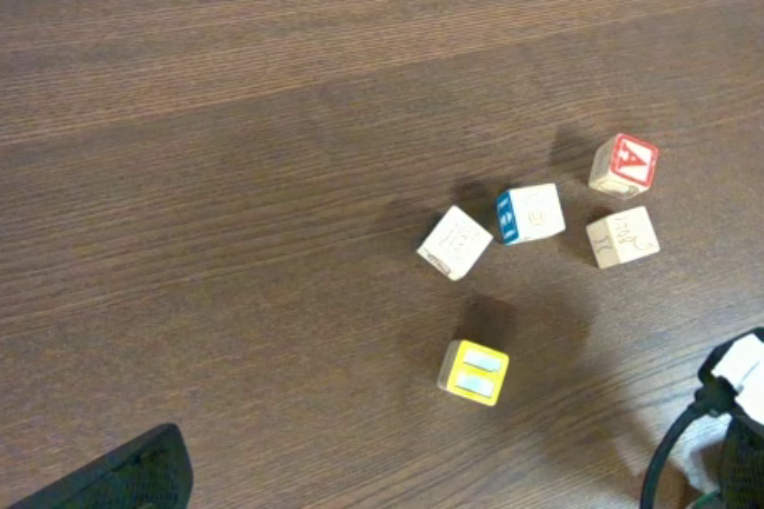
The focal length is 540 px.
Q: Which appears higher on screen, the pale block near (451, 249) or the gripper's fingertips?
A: the pale block near (451, 249)
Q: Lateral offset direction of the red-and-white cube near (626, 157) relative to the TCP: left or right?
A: right
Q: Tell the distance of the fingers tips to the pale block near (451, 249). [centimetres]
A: 22.4
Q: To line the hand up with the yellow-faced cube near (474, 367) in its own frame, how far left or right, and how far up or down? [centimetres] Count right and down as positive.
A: [0.9, 11.8]
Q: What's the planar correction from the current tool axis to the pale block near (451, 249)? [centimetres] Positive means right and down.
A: [-0.4, 6.1]
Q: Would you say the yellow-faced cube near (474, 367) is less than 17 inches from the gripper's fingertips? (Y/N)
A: Y
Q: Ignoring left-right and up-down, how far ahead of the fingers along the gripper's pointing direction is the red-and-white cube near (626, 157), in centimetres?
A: 27.4
